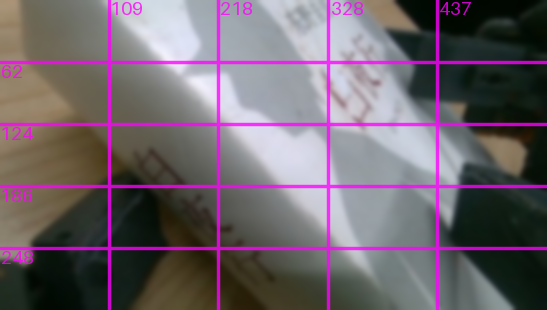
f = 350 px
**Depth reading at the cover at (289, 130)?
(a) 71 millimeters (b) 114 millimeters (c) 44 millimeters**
(a) 71 millimeters

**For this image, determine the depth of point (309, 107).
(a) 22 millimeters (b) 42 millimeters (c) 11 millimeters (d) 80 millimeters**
(d) 80 millimeters

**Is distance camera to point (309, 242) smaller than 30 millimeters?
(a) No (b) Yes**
(a) No

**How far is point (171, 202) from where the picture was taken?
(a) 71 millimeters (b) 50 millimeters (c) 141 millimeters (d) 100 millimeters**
(a) 71 millimeters

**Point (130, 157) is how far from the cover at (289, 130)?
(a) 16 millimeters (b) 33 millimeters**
(b) 33 millimeters

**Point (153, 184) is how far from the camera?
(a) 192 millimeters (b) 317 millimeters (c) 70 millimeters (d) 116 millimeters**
(c) 70 millimeters

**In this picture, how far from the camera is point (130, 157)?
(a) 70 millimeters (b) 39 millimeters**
(a) 70 millimeters

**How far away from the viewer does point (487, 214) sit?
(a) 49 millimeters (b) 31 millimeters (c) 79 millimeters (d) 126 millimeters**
(c) 79 millimeters

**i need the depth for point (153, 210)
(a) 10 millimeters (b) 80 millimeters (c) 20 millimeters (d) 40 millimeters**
(b) 80 millimeters

